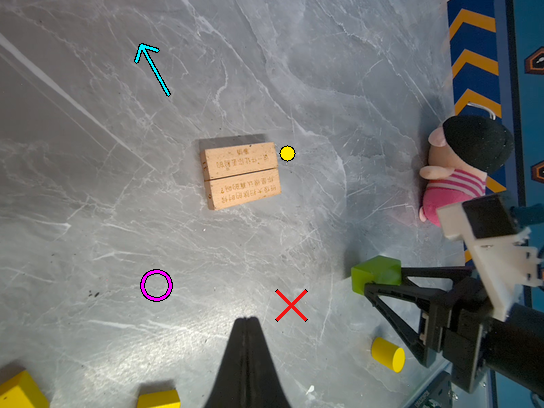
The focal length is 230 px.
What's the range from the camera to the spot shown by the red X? roughly 26.4 cm
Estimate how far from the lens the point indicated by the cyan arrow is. roughly 17.2 cm
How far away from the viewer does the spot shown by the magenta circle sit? roughly 18.0 cm
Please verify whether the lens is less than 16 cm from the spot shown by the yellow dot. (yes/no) no
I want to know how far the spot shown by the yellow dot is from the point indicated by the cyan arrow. roughly 16.4 cm
